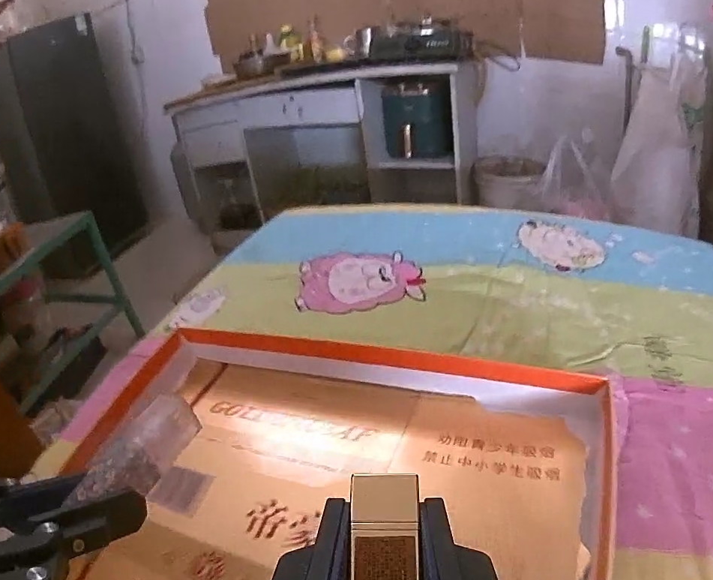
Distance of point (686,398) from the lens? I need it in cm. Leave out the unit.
24.0
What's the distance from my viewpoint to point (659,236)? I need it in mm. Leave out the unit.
431
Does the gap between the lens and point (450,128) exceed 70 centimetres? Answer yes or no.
Yes.
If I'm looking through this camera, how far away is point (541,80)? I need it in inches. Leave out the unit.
64.3
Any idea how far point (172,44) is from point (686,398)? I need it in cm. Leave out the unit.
270.9
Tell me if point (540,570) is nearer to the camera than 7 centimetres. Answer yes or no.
No.
